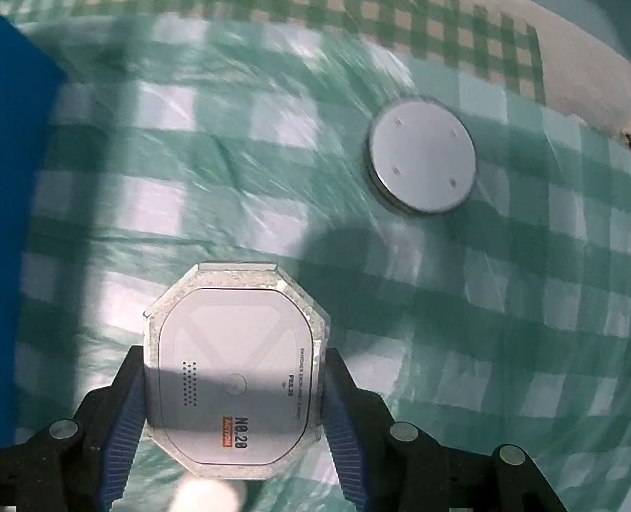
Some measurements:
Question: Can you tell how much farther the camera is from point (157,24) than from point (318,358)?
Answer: Approximately 0.083m

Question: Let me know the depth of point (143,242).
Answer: Approximately 0.192m

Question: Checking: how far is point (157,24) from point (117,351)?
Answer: Approximately 0.202m

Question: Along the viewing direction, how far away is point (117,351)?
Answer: Approximately 0.188m

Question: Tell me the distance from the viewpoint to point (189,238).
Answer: Approximately 0.195m

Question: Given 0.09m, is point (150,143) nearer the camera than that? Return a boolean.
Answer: False

